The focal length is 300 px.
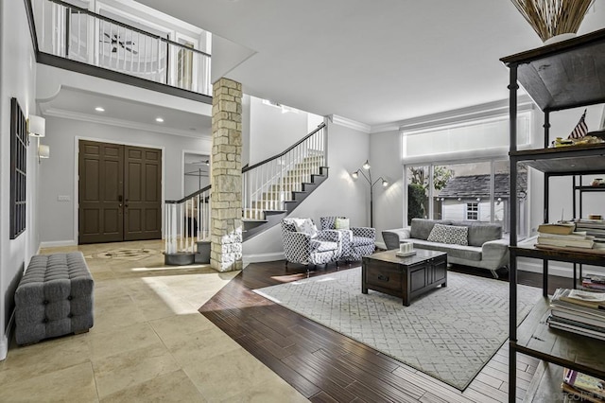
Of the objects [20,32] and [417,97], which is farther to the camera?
[417,97]

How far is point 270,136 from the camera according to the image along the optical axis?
24.3 ft

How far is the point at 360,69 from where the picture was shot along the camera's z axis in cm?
432

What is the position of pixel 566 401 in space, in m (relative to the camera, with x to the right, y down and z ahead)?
(1.26, 0.95, 1.41)

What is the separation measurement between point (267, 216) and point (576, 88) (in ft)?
15.2

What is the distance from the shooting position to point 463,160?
615 centimetres

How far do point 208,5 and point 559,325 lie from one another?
147 inches

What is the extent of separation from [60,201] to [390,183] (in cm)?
773

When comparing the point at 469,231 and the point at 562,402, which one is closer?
the point at 562,402

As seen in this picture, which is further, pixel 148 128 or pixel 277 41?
pixel 148 128

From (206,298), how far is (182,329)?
83cm

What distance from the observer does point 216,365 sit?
84.3 inches

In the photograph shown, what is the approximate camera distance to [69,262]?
3193 mm

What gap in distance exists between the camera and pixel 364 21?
10.4ft

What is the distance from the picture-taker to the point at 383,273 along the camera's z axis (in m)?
3.58

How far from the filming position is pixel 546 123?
2143 millimetres

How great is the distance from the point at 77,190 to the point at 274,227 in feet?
16.4

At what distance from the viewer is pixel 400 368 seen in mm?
2117

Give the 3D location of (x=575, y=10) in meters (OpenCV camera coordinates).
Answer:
(1.23, -0.86, 1.34)

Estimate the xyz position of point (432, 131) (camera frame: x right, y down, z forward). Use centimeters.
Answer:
(288, -154, 660)

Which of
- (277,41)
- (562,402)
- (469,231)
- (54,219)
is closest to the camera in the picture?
(562,402)

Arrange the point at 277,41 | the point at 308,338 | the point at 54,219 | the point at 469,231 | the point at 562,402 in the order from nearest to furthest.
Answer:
the point at 562,402
the point at 308,338
the point at 277,41
the point at 469,231
the point at 54,219

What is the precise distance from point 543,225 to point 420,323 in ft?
5.89
